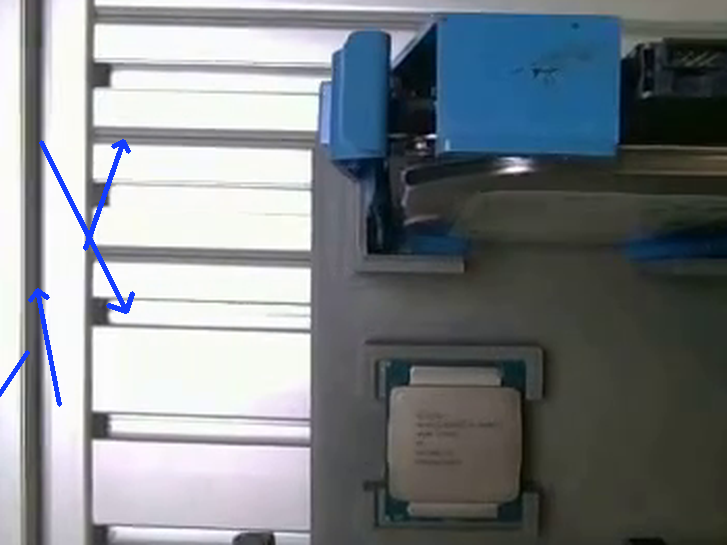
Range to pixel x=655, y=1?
Around 27.4 centimetres
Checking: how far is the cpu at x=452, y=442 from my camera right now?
Around 25.7 centimetres
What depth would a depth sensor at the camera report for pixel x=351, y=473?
Around 27.0 centimetres
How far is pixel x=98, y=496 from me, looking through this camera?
Around 28.1 centimetres
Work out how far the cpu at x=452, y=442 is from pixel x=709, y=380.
Around 8.9 centimetres
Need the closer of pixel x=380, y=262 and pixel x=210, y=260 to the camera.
Pixel x=380, y=262
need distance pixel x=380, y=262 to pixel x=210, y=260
Around 7.4 centimetres
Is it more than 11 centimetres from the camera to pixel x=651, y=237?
Yep
